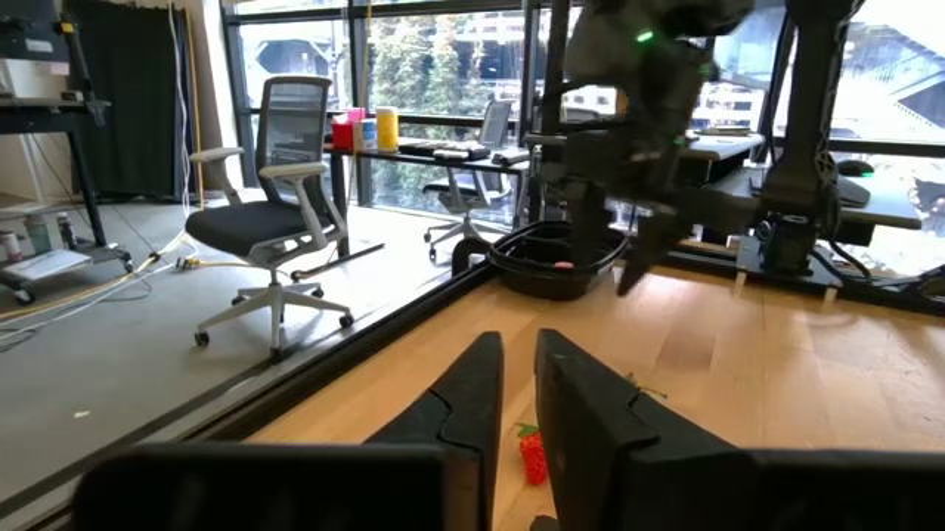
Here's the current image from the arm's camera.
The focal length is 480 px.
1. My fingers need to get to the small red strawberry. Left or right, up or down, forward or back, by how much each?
Right: 0.9 in, down: 6.5 in and forward: 6.0 in
